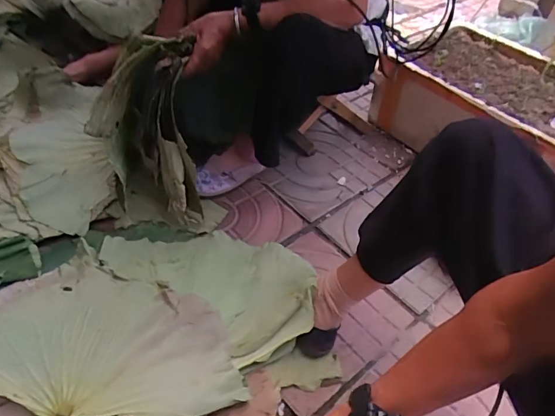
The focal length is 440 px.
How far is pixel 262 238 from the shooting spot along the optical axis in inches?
38.09

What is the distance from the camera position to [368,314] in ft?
2.769

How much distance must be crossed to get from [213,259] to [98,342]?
0.234m

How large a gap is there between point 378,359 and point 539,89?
0.786 meters

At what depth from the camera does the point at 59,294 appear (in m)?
0.724

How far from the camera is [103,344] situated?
65.7cm

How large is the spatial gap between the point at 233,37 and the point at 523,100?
28.54 inches

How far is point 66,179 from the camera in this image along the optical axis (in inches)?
37.43

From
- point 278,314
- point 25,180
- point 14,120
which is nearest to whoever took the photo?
point 278,314

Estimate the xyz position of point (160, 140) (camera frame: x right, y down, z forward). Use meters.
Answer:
(-0.219, -0.126, 0.838)

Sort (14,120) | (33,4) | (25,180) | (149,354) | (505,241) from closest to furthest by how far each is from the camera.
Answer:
(505,241) → (149,354) → (25,180) → (14,120) → (33,4)

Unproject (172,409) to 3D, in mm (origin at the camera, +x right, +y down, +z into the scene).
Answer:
(-141, 272, 594)

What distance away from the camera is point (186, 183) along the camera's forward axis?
2.803 feet

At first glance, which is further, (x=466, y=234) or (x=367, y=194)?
(x=367, y=194)

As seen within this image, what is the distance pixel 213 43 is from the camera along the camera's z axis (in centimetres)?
76.2

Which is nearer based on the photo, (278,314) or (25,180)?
(278,314)

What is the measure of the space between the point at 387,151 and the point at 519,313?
2.792ft

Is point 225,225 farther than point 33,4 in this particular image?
No

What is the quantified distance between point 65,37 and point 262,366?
1036 millimetres

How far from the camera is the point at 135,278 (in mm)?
767

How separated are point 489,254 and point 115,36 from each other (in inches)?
42.48

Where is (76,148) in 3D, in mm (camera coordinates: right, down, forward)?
(-448, -133, 1004)

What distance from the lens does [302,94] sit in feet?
3.031
